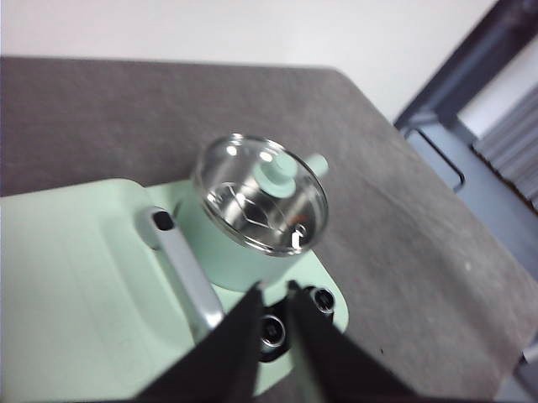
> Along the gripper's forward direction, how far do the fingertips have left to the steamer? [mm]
226
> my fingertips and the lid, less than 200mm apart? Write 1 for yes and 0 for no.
0
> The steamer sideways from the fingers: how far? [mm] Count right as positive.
-47
